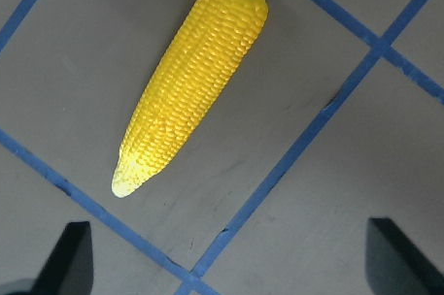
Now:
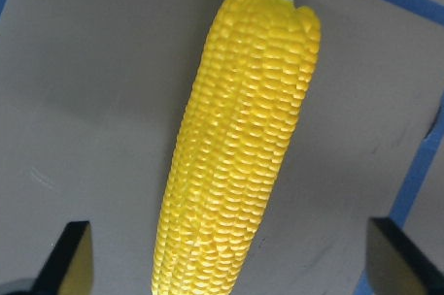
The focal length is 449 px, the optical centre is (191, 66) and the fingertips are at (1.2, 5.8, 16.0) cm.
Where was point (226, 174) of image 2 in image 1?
[183, 84]
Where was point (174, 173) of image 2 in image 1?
[153, 78]
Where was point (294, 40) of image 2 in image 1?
[246, 13]
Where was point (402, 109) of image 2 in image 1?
[314, 84]
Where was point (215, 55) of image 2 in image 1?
[197, 10]
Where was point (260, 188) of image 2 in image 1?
[202, 100]
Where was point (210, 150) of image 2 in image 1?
[177, 67]
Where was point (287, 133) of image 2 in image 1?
[228, 70]
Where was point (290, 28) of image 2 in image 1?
[245, 5]
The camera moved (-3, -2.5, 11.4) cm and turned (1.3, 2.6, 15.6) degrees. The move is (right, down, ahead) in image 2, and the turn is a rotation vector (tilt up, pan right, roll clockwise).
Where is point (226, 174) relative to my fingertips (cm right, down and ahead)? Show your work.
Match in image 1: (183, 84)
Lens distortion: small
Without the rotation = (183, 84) rotated by (-1.3, -2.6, -15.6) degrees = (169, 98)
Parallax in y = 98 - 174 = -76 px
Pixels from centre = 98 - 66 = 32 px
Depth = (focal length * move down - pixels from centre * move ahead) / parallax = (449 * (-2.5) - 32 * 11.4) / (-76) = (-1122.5 - 364.8) / (-76) = -1487.3 / (-76) = 19.6 cm
Right of the camera = (x - centre x) * depth / focal length = (226 - 191) * 19.6 / 449 = 1.5 cm
Down from the camera = (y - centre y) * depth / focal length = (174 - 66) * 19.6 / 449 = 4.7 cm
From the fingertips = (right, down, depth) - fingertips = (1.5, 4.7, 19.6) - (1.2, 5.8, 16.0) = (0.3, -1.1, 3.6) cm
Between the fingers? no
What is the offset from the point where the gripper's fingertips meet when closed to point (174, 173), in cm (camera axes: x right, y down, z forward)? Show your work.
Match in image 1: (153, 78)
Lens distortion: small
Without the rotation = (153, 78) rotated by (-1.3, -2.6, -15.6) degrees = (139, 101)
Parallax in y = 101 - 173 = -72 px
Pixels from centre = 101 - 66 = 35 px
Depth = (focal length * move down - pixels from centre * move ahead) / parallax = (449 * (-2.5) - 35 * 11.4) / (-72) = (-1122.5 - 399) / (-72) = -1521.5 / (-72) = 21.1 cm
Right of the camera = (x - centre x) * depth / focal length = (174 - 191) * 21.1 / 449 = -0.8 cm
Down from the camera = (y - centre y) * depth / focal length = (173 - 66) * 21.1 / 449 = 5.0 cm
From the fingertips = (right, down, depth) - fingertips = (-0.8, 5.0, 21.1) - (1.2, 5.8, 16.0) = (-2.0, -0.8, 5.1) cm
Between the fingers? no
